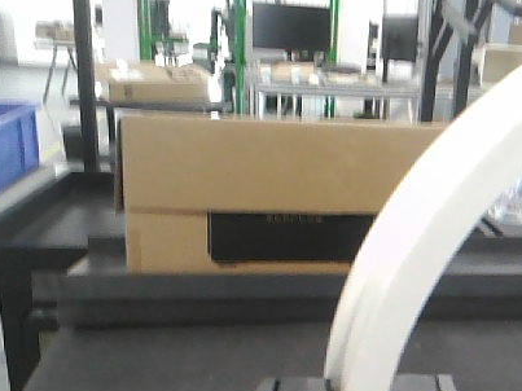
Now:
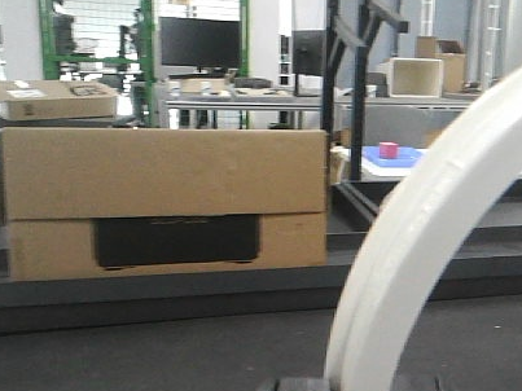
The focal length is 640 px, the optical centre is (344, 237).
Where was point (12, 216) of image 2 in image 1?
[129, 206]
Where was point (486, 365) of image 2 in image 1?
out of view
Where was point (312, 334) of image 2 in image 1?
[428, 346]
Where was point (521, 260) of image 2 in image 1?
out of view
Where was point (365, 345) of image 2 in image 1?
moved
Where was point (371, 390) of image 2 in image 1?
moved
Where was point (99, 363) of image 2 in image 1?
[210, 363]
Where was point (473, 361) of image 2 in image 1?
out of view
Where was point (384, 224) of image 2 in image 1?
moved
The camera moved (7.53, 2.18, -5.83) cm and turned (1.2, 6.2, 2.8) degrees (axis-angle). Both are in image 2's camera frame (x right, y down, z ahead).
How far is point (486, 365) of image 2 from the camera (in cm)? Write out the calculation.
In image 1: out of view, so can't triangulate
Depth by eye ≈ 89.9 cm
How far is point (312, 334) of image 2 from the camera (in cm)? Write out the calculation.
In image 1: (428, 346)
Lens distortion: small
With the camera's turn undone = (428, 346) rotated by (-1.2, -6.2, -2.8) degrees = (364, 356)
Disparity in x = 364 - 312 = 52 px
Pixels from centre = 364 - 344 = 20 px
Depth = (focal length · move right - pixels from centre · move ahead) / disparity = (640 · 7.53 - 20 · (-5.83)) / 52 = (4819.2 - (-116.6)) / 52 = 4935.8 / 52 = 94.9 cm
